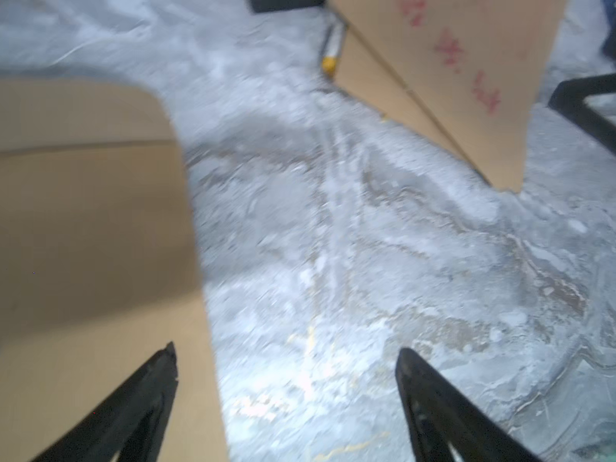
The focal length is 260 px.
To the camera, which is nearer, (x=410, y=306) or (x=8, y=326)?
(x=8, y=326)

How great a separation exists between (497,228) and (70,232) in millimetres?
350

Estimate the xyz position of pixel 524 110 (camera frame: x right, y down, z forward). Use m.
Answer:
(0.230, -0.121, 0.292)

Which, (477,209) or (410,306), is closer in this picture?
(410,306)

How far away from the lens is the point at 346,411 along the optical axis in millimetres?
199

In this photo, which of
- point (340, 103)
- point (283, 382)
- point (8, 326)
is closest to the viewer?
point (8, 326)

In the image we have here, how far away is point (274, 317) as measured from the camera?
18.2 centimetres

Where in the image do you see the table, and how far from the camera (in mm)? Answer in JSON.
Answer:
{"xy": [363, 260], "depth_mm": 212}

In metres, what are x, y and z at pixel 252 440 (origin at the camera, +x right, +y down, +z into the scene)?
(-0.037, 0.128, 0.173)

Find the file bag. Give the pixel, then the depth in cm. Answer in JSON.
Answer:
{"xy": [54, 240], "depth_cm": 13.4}

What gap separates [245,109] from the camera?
18.1 centimetres

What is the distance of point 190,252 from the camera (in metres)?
0.161

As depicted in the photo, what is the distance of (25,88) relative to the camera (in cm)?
13.1

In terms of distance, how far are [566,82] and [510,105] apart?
0.126 m

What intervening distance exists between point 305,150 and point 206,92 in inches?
3.15

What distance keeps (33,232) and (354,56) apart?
25.2 cm

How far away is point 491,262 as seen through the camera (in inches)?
10.51

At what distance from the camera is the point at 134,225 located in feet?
0.489

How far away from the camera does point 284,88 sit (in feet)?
0.635
